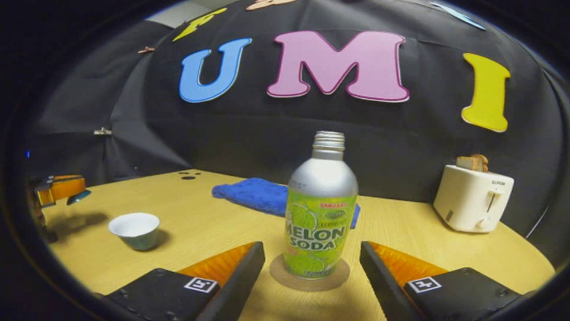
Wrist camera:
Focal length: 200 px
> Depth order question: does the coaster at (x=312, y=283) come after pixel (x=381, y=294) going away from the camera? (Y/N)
Y
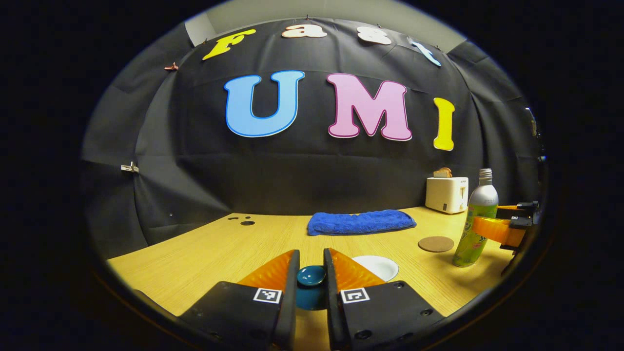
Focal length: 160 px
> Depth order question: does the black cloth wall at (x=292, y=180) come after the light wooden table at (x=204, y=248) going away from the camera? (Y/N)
Y
